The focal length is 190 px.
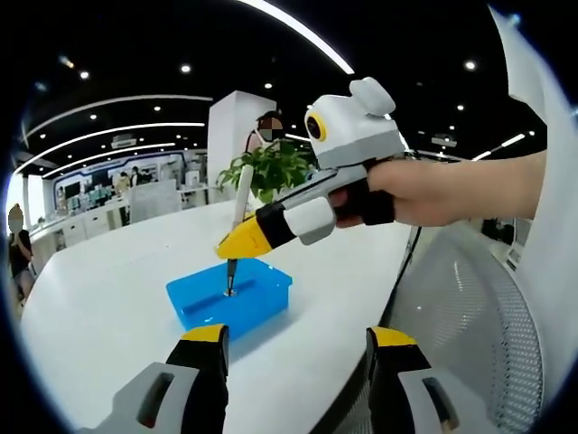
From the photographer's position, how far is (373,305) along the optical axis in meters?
0.295

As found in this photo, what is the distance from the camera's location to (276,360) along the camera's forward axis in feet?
0.646

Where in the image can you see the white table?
(109, 308)

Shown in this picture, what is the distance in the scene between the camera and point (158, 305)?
259 millimetres

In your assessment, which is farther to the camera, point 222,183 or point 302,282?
point 222,183

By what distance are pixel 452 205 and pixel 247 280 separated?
13.39 inches

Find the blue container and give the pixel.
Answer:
[230,299]

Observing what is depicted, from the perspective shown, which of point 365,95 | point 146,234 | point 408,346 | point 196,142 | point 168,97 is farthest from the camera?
point 196,142

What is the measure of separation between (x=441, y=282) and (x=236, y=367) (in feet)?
1.011

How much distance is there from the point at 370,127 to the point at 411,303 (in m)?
0.287

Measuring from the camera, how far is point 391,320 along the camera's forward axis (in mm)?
254

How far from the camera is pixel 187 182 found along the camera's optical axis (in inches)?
115.78

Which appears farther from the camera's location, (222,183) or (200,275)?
(222,183)

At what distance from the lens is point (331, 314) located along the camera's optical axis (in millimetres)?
281

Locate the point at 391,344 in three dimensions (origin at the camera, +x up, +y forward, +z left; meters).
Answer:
(-0.056, 0.079, -0.047)

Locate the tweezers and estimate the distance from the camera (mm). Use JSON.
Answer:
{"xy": [239, 218], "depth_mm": 156}

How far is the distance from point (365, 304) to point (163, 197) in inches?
70.96

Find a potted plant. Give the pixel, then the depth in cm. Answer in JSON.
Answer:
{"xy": [272, 173], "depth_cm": 72.1}

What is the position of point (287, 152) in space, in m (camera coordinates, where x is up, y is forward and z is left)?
(0.365, 0.772, 0.052)

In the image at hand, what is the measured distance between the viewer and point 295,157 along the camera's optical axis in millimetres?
769

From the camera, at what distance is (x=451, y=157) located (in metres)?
4.074
